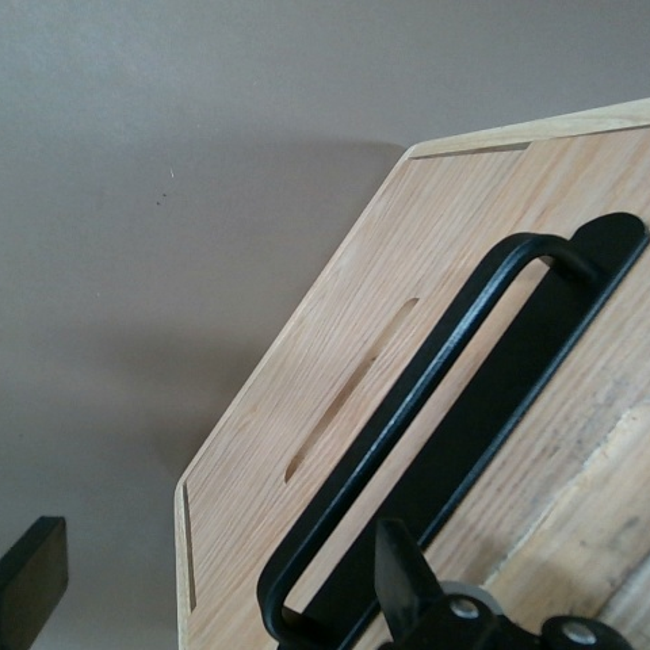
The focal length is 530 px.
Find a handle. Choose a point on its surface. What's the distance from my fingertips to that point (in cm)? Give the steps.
Where the fingertips would meet: pixel (218, 500), depth: about 16.3 cm
Handle: pixel (588, 264), depth: about 17.3 cm
Forward = object depth - fingertip depth = 17.3 - 16.3 = 1.0 cm
Right of the fingertips: about 12.2 cm
Down from the fingertips: about -7.5 cm
Total distance = sqrt(forward^2 + right^2 + down^2) = sqrt(1.0^2 + 12.2^2 + (-7.5)^2) = 14.4 cm
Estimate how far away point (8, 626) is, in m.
0.11
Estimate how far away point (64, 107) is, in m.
0.35
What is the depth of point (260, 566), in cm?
25.4
